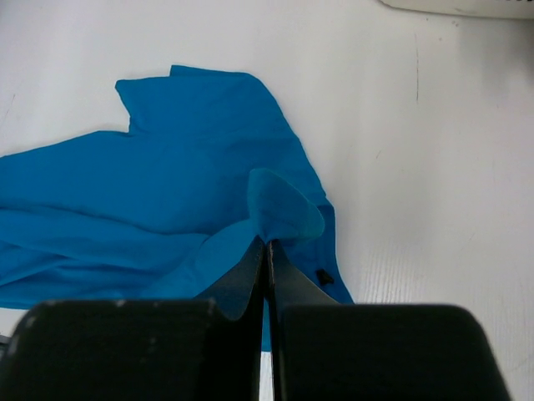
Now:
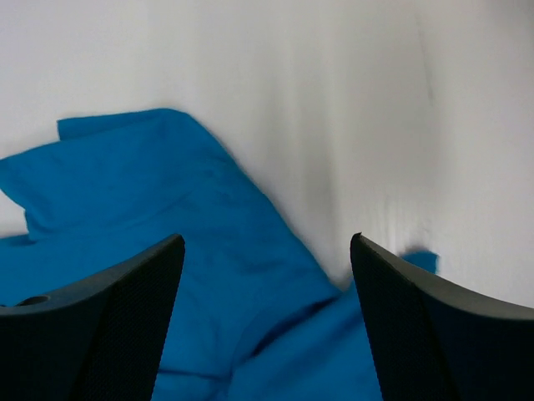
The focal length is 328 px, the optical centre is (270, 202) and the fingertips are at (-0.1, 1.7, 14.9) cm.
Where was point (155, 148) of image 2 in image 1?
[234, 96]
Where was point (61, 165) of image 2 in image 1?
[167, 91]
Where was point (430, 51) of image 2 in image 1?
[422, 71]
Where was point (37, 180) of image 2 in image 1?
[147, 97]
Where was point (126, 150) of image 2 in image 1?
[214, 92]
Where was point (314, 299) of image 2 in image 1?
[317, 203]
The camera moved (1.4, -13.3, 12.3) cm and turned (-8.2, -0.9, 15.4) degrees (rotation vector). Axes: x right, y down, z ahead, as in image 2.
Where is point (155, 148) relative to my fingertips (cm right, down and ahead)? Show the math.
Same point in image 1: (234, 96)
Lens distortion: small
Without the rotation = (234, 96) rotated by (8.2, 0.9, -15.4) degrees = (202, 56)
Disparity in y = 56 − 148 = -92 px
Pixels from centre = 56 − 202 = -146 px
Depth = (focal length × move down − pixels from centre × move ahead) ÷ disparity = (328 × (-13.3) − (-146) × 12.3) ÷ (-92) = (-4362.4 − (-1795.8)) ÷ (-92) = -2566.6 ÷ (-92) = 27.9 cm
Right of the camera = (x − centre x) × depth ÷ focal length = (155 − 270) × 27.9 ÷ 328 = -9.8 cm
Down from the camera = (y − centre y) × depth ÷ focal length = (148 − 202) × 27.9 ÷ 328 = -4.6 cm
Offset = (right, down, depth) − fingertips = (-9.8, -4.6, 27.9) − (-0.1, 1.7, 14.9) = (-9.7, -6.3, 13.0) cm
Would the fingertips close on that exact spot? no
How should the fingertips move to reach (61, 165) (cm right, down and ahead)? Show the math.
Same point in image 1: (167, 91)
Lens distortion: small
Without the rotation = (167, 91) rotated by (8.2, 0.9, -15.4) degrees = (134, 70)
Disparity in y = 70 − 165 = -95 px
Pixels from centre = 70 − 202 = -132 px
Depth = (focal length × move down − pixels from centre × move ahead) ÷ disparity = (328 × (-13.3) − (-132) × 12.3) ÷ (-95) = (-4362.4 − (-1623.6)) ÷ (-95) = -2738.8 ÷ (-95) = 28.8 cm
Right of the camera ≈ -18.7 cm
Down from the camera ≈ -3.3 cm
Offset = (right, down, depth) − fingertips = (-18.7, -3.3, 28.8) − (-0.1, 1.7, 14.9) = (-18.6, -5.0, 13.9) cm
Would the fingertips close on that exact spot? no
